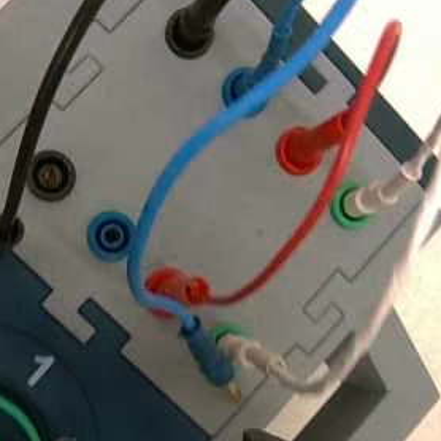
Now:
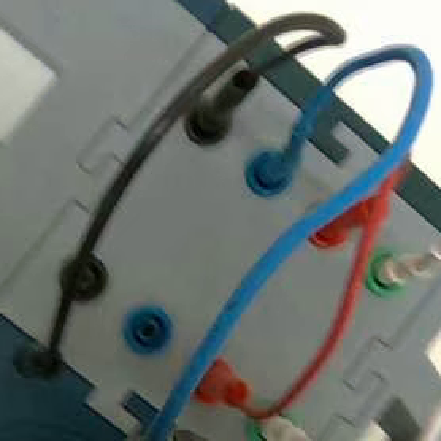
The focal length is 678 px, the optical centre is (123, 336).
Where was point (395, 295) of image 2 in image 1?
[361, 227]
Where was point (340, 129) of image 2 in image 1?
[323, 62]
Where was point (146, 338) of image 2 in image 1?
[109, 244]
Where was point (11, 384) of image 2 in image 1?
out of view
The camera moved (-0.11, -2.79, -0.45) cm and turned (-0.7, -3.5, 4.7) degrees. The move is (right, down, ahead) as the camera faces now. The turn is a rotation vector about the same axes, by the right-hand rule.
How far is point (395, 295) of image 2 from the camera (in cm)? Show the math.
In image 1: (361, 227)
Lens distortion: small
With the camera's turn undone = (361, 227) rotated by (0.7, 3.5, -4.7) degrees = (399, 194)
Shift in y = 194 - 295 = -101 px
Pixels from centre = 194 - 336 = -142 px
Depth = (focal length · move down - pixels from centre · move ahead) / shift = (678 · (-2.79) - (-142) · (-0.45)) / (-101) = (-1891.62 - 63.9) / (-101) = -1955.52 / (-101) = 19.4 cm
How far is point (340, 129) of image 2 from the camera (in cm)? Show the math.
In image 1: (323, 62)
Lens distortion: small
With the camera's turn undone = (323, 62) rotated by (0.7, 3.5, -4.7) degrees = (346, 29)
Shift in y = 29 - 129 = -100 px
Pixels from centre = 29 - 336 = -307 px
Depth = (focal length · move down - pixels from centre · move ahead) / shift = (678 · (-2.79) - (-307) · (-0.45)) / (-100) = (-1891.62 - 138.15) / (-100) = -2029.77 / (-100) = 20.3 cm
